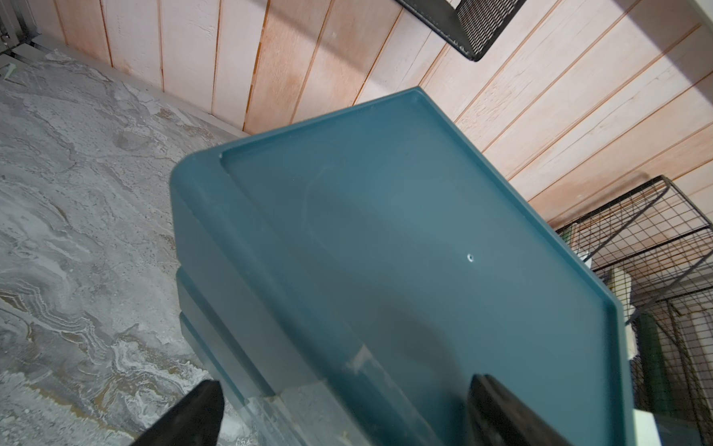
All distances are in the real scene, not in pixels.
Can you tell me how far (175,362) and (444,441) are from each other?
0.246 meters

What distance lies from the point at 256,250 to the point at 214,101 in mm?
405

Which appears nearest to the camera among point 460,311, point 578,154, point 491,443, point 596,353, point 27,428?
point 491,443

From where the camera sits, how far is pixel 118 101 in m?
0.332

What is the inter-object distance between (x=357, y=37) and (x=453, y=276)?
1.029 feet

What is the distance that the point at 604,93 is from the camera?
14.13 inches

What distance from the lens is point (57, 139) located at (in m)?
0.276

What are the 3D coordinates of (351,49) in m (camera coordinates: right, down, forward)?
(-0.007, -0.201, 0.343)

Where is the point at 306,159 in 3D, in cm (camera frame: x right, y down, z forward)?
(-2.2, -2.6, 11.9)

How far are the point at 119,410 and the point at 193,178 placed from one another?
0.762 feet

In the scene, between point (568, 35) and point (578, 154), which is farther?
point (578, 154)

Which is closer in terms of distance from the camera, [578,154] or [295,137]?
[295,137]

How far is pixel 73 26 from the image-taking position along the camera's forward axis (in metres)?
0.343

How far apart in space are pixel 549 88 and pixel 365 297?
401mm

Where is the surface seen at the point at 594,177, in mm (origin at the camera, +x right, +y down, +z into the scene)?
(378, -67, 448)

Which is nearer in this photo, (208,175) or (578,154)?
(208,175)

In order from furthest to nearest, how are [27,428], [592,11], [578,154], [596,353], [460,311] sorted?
[578,154]
[592,11]
[27,428]
[596,353]
[460,311]

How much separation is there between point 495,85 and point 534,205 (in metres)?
0.238

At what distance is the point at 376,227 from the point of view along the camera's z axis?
0.120m

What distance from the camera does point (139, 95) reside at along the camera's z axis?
35.0cm

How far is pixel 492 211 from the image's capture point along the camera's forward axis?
0.574 feet

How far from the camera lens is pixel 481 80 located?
359 millimetres

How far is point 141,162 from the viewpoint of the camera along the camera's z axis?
0.308 meters
